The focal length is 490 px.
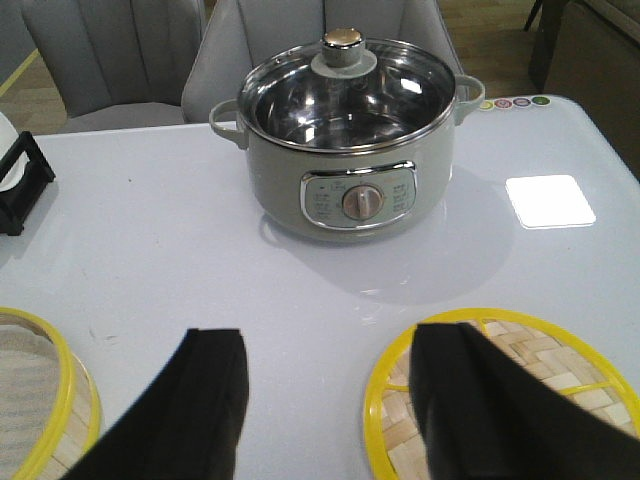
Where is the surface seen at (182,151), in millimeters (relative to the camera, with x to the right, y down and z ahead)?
(-199, -114, 731)

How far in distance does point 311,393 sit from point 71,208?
421mm

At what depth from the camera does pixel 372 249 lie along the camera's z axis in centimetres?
56.2

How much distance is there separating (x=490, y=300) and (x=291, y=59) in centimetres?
35.1

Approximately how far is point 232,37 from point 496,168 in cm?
48.4

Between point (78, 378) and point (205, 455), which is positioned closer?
point (205, 455)

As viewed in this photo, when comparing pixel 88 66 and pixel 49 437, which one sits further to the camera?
pixel 88 66

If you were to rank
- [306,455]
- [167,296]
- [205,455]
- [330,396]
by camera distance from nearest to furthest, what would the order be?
[205,455] → [306,455] → [330,396] → [167,296]

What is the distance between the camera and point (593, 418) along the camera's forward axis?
7.5 centimetres

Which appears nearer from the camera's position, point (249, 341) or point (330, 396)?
point (330, 396)

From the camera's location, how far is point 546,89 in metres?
1.622

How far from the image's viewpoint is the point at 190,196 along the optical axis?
654 mm

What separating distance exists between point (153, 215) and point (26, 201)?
0.173 meters

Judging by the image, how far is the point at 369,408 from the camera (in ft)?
1.340

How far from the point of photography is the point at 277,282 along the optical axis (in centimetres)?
53.7

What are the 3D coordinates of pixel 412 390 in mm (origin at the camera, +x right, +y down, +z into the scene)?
(21, 35, 107)

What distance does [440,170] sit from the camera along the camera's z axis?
527mm

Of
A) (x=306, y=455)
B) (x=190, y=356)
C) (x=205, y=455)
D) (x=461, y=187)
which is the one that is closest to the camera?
(x=205, y=455)

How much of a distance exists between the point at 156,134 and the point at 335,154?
40.9 cm

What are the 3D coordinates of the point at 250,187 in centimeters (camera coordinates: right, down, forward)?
(-8.9, -5.5, 65.8)

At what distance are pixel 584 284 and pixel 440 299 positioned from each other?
147mm

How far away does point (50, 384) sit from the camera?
43.3cm

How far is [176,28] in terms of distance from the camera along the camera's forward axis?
47.81 inches
